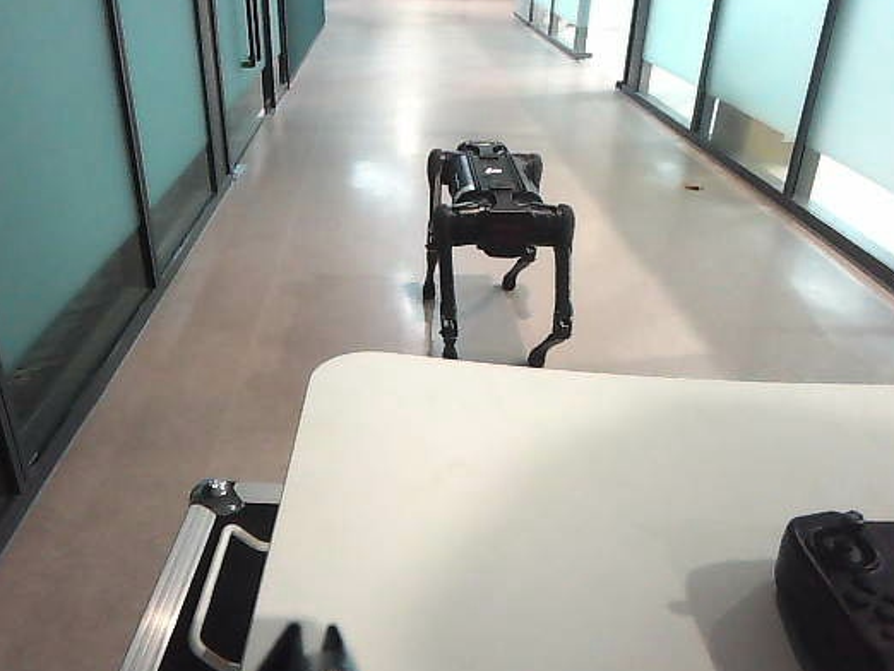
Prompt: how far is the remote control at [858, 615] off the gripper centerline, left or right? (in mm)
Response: Maybe 215mm right.

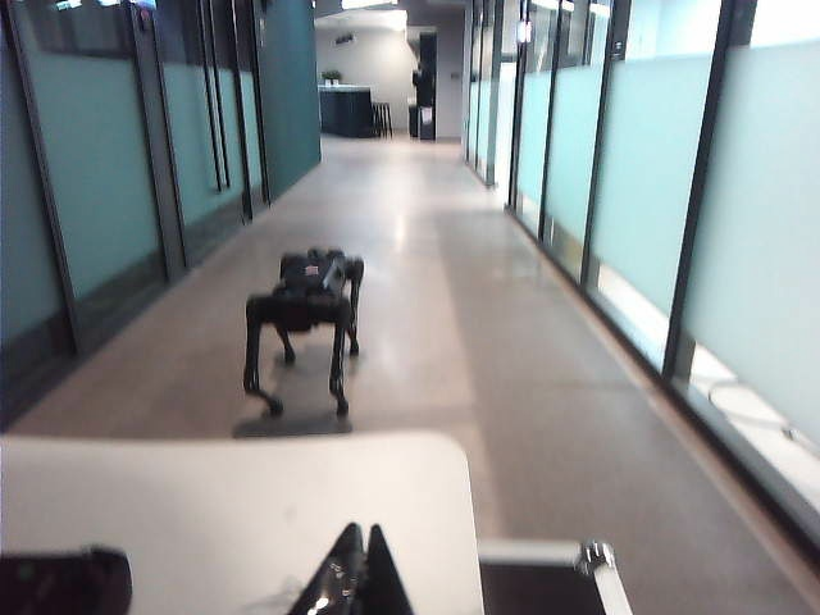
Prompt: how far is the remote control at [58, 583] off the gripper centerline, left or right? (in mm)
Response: Maybe 243mm left.

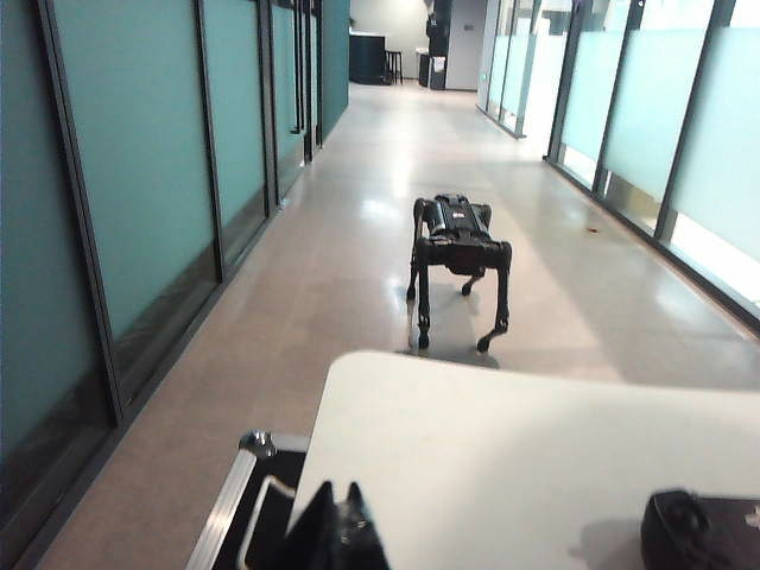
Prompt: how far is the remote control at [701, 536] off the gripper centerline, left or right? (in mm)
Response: Maybe 222mm right.

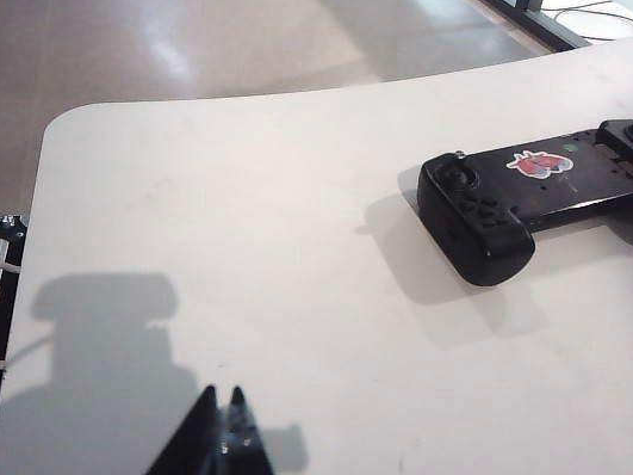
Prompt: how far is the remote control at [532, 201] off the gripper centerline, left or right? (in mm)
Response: Maybe 197mm right.

